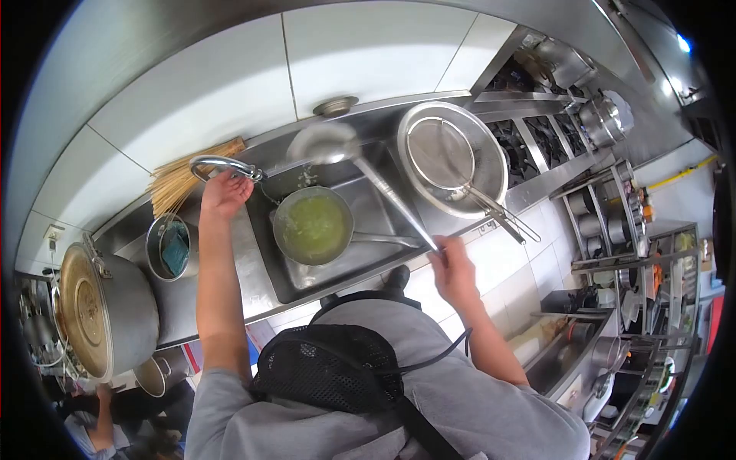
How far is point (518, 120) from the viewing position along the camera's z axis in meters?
0.931

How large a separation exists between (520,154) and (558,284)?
5.105 feet

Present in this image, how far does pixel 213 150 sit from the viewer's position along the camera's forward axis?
426 mm

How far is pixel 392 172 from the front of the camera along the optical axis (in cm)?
74.5

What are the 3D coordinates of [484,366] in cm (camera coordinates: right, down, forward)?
(21.8, 26.7, 34.8)

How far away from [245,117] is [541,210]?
7.191 feet

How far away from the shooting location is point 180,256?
0.442m

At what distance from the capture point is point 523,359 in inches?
41.39

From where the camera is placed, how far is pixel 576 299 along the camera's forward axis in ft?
3.811

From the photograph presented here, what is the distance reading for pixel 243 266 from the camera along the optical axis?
0.572m

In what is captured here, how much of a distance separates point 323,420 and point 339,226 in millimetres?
718

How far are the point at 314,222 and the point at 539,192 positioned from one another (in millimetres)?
971

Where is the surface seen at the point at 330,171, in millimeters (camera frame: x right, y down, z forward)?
(-148, -204, 891)

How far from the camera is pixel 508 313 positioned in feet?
4.883

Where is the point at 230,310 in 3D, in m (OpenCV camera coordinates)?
(-0.227, 0.140, 0.324)

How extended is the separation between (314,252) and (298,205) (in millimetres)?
180

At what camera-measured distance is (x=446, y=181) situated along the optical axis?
0.634 m

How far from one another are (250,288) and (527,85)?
5.048ft
